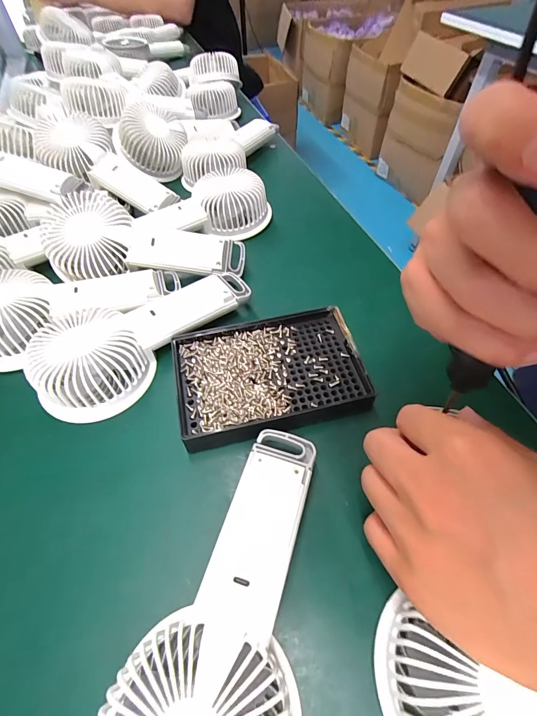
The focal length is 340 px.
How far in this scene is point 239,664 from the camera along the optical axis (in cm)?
14.5

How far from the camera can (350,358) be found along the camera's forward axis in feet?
0.86

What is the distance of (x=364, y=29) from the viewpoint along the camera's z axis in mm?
1880

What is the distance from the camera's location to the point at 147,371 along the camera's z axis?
26.6cm

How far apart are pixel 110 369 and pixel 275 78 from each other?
6.457ft

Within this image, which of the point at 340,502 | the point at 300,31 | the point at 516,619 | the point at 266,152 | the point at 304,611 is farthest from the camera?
the point at 300,31

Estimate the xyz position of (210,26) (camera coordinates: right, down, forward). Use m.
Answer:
(-0.161, -0.926, 0.940)

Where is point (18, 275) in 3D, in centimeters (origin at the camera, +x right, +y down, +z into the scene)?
(-21.0, -7.0, 28.3)

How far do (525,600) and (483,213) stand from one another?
0.13 m

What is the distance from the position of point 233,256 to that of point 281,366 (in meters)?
0.14

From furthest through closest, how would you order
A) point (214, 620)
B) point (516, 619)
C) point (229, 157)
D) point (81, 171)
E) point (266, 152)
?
point (266, 152) > point (229, 157) > point (81, 171) > point (214, 620) > point (516, 619)

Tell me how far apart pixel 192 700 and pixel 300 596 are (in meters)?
0.07

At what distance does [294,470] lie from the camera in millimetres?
202

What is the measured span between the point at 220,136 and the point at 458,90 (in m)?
1.35

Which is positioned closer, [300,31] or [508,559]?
[508,559]

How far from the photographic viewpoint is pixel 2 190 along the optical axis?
0.35 metres

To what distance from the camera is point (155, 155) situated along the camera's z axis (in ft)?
1.35

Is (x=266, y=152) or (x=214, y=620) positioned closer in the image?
(x=214, y=620)

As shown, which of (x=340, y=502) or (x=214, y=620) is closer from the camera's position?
(x=214, y=620)

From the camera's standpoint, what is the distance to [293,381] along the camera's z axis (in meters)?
0.25

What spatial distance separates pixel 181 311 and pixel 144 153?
0.26 meters

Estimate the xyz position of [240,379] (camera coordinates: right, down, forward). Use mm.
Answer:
(-20, 16, 247)

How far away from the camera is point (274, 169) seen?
0.47m
